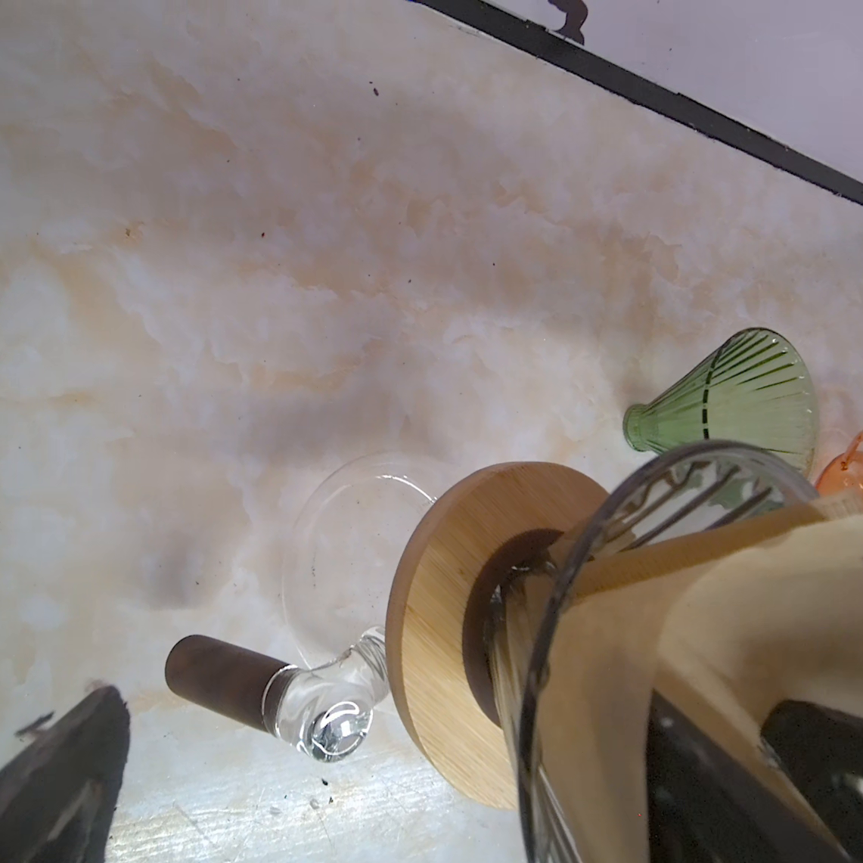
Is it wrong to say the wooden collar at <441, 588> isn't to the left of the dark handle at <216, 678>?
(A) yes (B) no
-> (B) no
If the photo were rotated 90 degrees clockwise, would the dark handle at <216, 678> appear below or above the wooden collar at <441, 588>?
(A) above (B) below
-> (A) above
